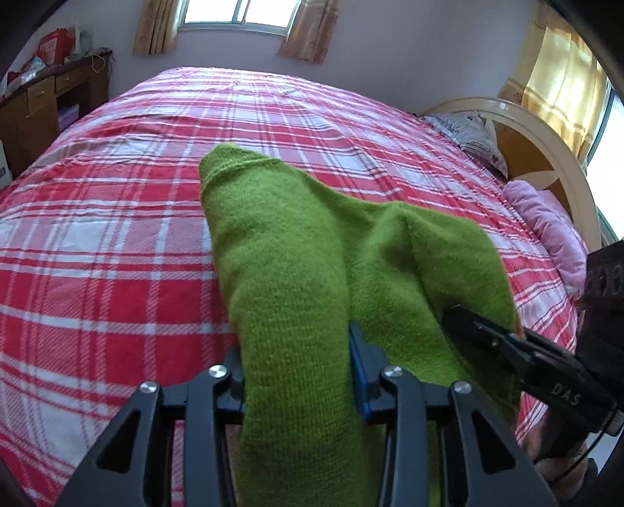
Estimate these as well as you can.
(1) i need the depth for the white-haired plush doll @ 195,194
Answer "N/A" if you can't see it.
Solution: N/A
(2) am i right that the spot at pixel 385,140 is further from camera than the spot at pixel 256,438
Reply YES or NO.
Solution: YES
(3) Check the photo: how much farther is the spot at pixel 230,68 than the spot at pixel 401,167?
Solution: roughly 94.6 centimetres
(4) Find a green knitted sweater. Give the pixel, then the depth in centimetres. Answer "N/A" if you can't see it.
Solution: 312,272, 10.1 centimetres
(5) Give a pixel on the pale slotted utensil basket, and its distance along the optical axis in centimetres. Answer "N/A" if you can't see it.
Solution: N/A
